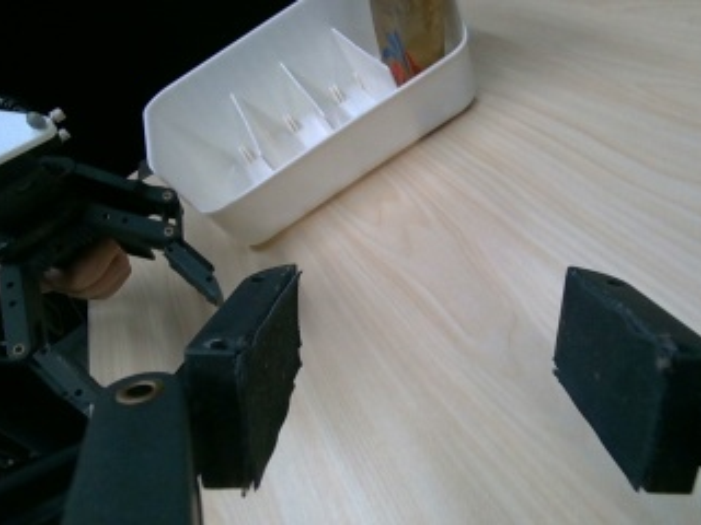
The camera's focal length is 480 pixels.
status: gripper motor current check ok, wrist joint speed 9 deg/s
<question>Depth of the surface at (467, 75) from the viewer? Roughly is fine.</question>
<answer>33 centimeters</answer>
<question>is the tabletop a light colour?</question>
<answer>yes, it's pale wood</answer>
<question>Please determine whether the surface at (207, 471) is closer to the camera than the surface at (474, 228). True or false?</question>
<answer>True</answer>
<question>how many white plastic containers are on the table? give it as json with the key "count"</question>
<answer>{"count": 1}</answer>
<question>What's the camera's distance to the tray seen at (358, 165)? Roughly is fine.</question>
<answer>34 centimeters</answer>
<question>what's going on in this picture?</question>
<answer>a gripper's dark jaws are open over a light wood-grain table, with a white plastic container behind them and another gripper and part of a hand off to the left.</answer>
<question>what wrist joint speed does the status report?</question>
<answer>9 deg/s</answer>
<question>Can you tell how far the bag seen at (415, 27) is from the camera? Roughly is fine.</question>
<answer>32 centimeters</answer>
